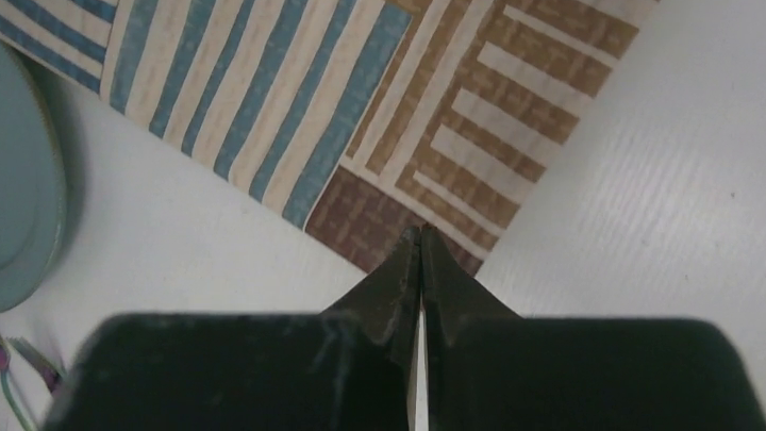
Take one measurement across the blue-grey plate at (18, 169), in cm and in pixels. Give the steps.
Actual size: about 16.6 cm
Edge pixels: (19, 61), (19, 302)
Apparent size = 302 - 61 = 241 px
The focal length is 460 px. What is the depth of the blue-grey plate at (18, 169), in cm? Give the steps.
Distance from the camera = focal length * actual size / apparent size = 460 * 16.6 / 241 = 31.7 cm
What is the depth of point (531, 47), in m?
0.203
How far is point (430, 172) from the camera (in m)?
0.223
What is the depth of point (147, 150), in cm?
27.6
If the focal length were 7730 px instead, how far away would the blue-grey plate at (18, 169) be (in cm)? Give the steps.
Distance from the camera = focal length * actual size / apparent size = 7730 * 16.6 / 241 = 532.4 cm
